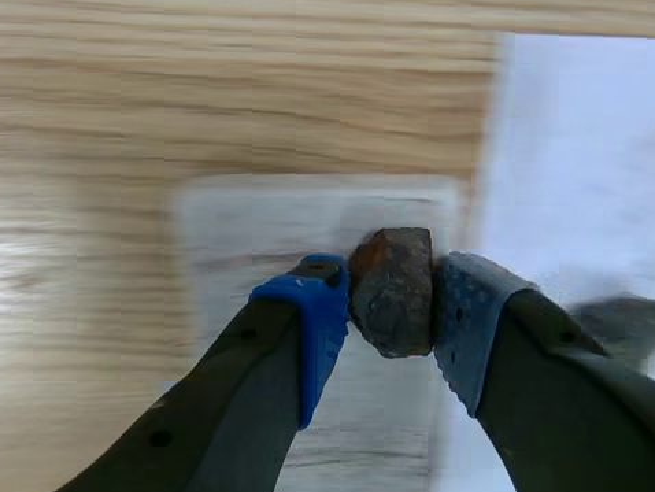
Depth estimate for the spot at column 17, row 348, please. about 14 cm
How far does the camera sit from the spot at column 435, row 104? about 11 cm
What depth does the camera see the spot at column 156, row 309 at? about 13 cm
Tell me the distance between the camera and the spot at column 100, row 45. about 11 cm
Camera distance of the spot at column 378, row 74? about 11 cm
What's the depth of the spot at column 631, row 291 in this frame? about 13 cm
